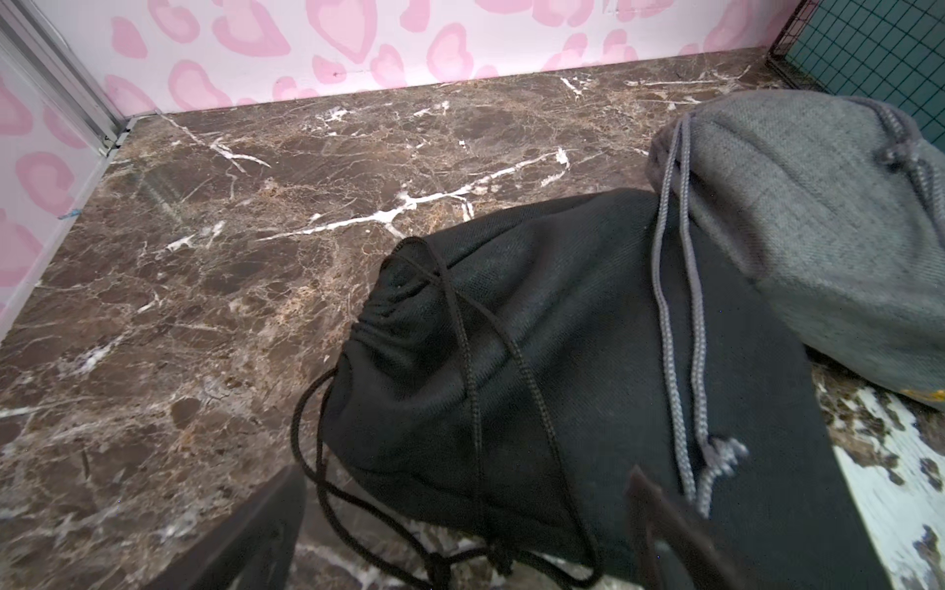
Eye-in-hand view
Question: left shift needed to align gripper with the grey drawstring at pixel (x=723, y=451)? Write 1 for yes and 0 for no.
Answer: 0

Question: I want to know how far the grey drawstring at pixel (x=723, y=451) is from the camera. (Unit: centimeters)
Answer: Roughly 11.0 centimetres.

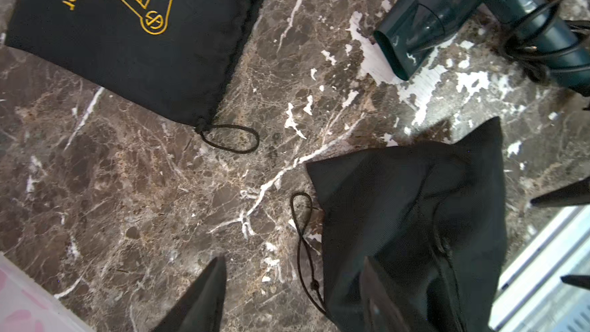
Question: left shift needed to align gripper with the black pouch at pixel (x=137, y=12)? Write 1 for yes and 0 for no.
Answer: 1

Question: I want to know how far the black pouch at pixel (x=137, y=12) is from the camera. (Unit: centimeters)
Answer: Roughly 24.9 centimetres.

